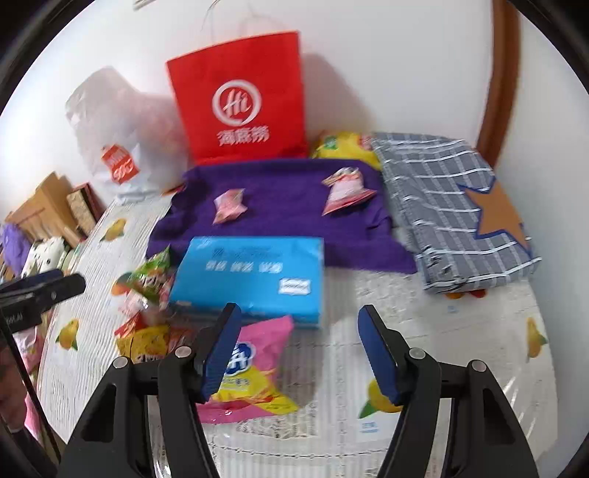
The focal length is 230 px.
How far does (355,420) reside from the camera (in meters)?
0.164

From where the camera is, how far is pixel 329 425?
163mm

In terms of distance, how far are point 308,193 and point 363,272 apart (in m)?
0.172

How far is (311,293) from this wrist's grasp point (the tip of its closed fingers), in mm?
69

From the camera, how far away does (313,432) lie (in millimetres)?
160

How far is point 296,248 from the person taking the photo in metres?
0.228

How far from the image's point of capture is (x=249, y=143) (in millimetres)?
373

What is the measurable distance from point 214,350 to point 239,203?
11.47 inches

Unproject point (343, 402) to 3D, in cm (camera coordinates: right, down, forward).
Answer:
(4.3, 14.6, 17.9)

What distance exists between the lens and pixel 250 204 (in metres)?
0.366

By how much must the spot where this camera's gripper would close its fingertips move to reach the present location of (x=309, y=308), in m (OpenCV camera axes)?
(0.007, 0.014, 0.062)

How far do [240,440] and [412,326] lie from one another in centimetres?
21.9

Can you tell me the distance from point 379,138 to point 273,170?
22.0cm

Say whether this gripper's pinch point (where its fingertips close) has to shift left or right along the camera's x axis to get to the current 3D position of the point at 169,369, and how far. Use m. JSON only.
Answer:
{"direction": "left", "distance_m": 0.045}

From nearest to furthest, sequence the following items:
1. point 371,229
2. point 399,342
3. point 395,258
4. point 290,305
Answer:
point 399,342 < point 290,305 < point 395,258 < point 371,229

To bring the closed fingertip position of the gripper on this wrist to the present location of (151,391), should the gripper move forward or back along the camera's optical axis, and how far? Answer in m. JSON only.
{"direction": "back", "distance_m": 0.070}

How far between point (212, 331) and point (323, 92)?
487 mm

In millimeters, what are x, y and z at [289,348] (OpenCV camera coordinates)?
(-10, 102, 221)

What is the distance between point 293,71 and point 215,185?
10.09 inches

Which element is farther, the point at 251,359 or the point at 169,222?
the point at 169,222

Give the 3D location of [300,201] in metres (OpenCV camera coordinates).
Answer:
(0.002, -0.079, 0.363)

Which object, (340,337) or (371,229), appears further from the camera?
(371,229)

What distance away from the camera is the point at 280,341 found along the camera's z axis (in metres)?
0.172

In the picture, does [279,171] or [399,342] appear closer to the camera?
[399,342]

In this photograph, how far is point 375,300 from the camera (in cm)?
24.9

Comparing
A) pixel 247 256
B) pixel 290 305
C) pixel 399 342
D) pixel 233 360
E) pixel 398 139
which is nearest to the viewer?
pixel 399 342

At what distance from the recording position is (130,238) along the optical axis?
343 millimetres
